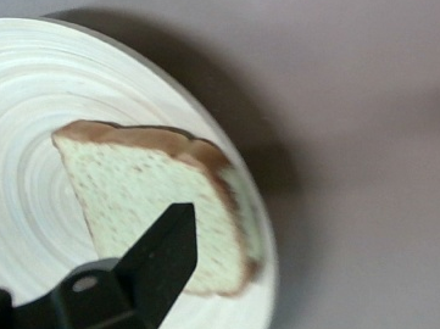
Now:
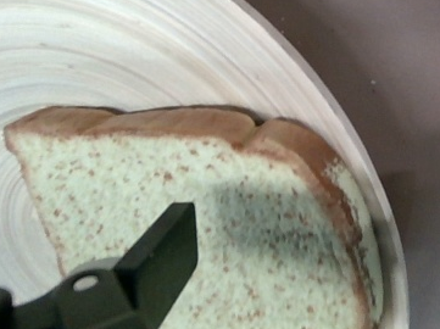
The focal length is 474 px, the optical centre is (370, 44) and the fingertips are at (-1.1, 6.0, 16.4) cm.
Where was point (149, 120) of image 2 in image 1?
[129, 135]
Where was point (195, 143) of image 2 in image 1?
[151, 152]
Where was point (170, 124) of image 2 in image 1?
[138, 139]
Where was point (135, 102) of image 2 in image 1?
[124, 121]
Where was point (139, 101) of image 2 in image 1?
[125, 121]
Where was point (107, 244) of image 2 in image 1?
[110, 205]
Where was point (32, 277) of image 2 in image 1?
[65, 230]
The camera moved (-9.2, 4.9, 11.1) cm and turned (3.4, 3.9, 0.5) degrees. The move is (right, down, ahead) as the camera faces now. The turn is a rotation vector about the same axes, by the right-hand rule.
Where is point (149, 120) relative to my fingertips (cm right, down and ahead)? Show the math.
Match in image 1: (129, 135)
Lens distortion: small
Without the rotation = (129, 135) rotated by (-3.4, -3.9, -0.5) degrees = (84, 171)
Parallax in x = 84 − 149 = -65 px
Pixels from centre = 84 − 370 = -286 px
Depth = (focal length × move right − pixels from centre × move ahead) / parallax = (474 × (-9.2) − (-286) × 11.1) / (-65) = (-4360.8 − (-3174.6)) / (-65) = -1186.2 / (-65) = 18.2 cm
Right of the camera = (x − centre x) × depth / focal length = (149 − 370) × 18.2 / 474 = -8.5 cm
Down from the camera = (y − centre y) × depth / focal length = (120 − 44) × 18.2 / 474 = 2.9 cm
Offset = (right, down, depth) − fingertips = (-8.5, 2.9, 18.2) − (-1.1, 6.0, 16.4) = (-7.4, -3.1, 1.8) cm
Between the fingers? no
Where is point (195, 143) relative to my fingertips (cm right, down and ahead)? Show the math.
Match in image 1: (151, 152)
Lens distortion: small
Without the rotation = (151, 152) rotated by (-3.4, -3.9, -0.5) degrees = (108, 189)
Parallax in x = 108 − 195 = -87 px
Pixels from centre = 108 − 370 = -262 px
Depth = (focal length × move right − pixels from centre × move ahead) / parallax = (474 × (-9.2) − (-262) × 11.1) / (-87) = (-4360.8 − (-2908.2)) / (-87) = -1452.6 / (-87) = 16.7 cm
Right of the camera = (x − centre x) × depth / focal length = (195 − 370) × 16.7 / 474 = -6.2 cm
Down from the camera = (y − centre y) × depth / focal length = (143 − 44) × 16.7 / 474 = 3.5 cm
Offset = (right, down, depth) − fingertips = (-6.2, 3.5, 16.7) − (-1.1, 6.0, 16.4) = (-5.1, -2.5, 0.3) cm
Between the fingers? no
